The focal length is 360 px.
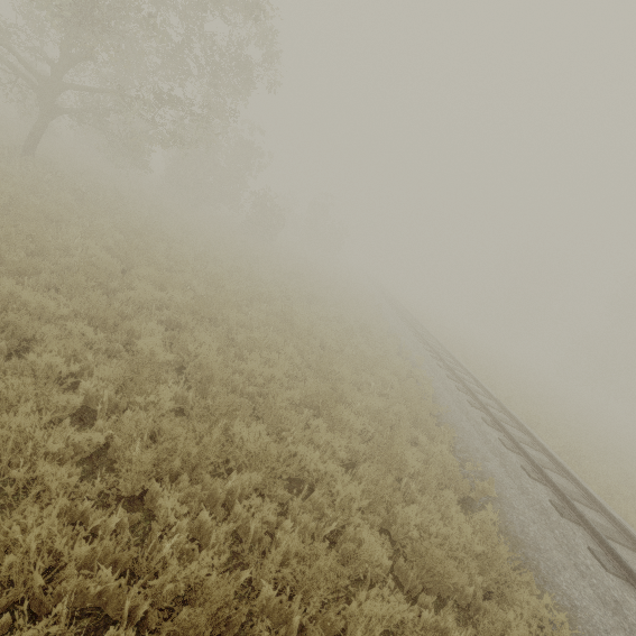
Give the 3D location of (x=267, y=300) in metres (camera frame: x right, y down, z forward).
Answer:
(-1.81, -0.65, 13.06)

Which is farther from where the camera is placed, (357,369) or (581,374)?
(581,374)

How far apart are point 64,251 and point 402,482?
903 centimetres

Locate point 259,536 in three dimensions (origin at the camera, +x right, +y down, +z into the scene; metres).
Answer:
(-0.67, 2.51, 4.15)

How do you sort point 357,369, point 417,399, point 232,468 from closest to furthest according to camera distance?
1. point 232,468
2. point 417,399
3. point 357,369

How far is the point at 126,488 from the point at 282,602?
1.98 meters

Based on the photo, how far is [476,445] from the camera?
30.3ft

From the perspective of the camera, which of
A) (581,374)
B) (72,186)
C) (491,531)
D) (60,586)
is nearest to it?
(60,586)

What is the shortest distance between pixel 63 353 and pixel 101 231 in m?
7.03

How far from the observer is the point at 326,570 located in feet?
12.1

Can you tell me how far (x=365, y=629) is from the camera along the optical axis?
358 centimetres

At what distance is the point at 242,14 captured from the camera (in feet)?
38.5

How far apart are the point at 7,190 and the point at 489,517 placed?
13.2 m

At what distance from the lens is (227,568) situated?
12.3ft

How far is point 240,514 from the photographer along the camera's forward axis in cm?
423

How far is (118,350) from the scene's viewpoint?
6210 millimetres

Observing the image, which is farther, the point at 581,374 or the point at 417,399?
the point at 581,374

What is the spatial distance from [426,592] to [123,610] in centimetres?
377

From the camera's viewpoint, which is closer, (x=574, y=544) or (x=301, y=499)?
(x=301, y=499)

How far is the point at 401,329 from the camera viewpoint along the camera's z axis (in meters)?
21.4

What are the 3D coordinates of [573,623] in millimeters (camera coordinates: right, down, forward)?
(3539, 4216, 4873)
